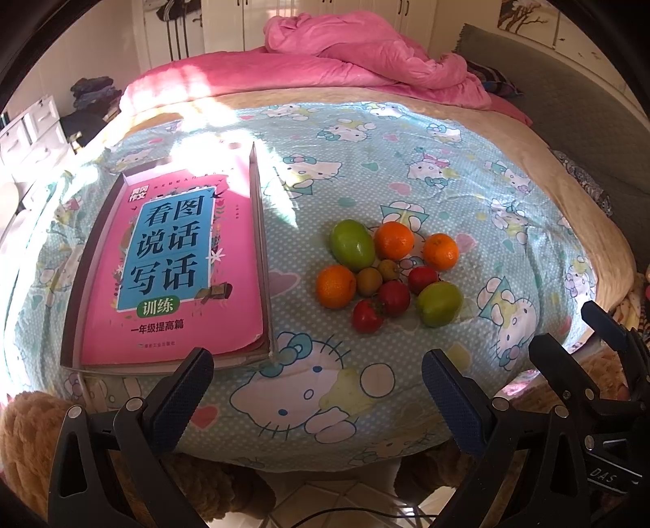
If I'm looking through this camera, how far away is the spot at pixel (460,405)?
Answer:
about 6.8 cm
Which one is less deep in the scene, the spot at pixel (346,74) or the spot at pixel (266,374)?
Answer:
the spot at pixel (266,374)
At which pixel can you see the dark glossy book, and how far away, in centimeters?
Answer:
not in frame
If you stretched a string from the spot at pixel (430,387) straight to the book located at (175,268), how long would it be?
Answer:
about 23.7 cm
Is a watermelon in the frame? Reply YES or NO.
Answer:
NO
Is there a light blue cartoon-cat sheet in view? Reply YES or NO.
Answer:
YES
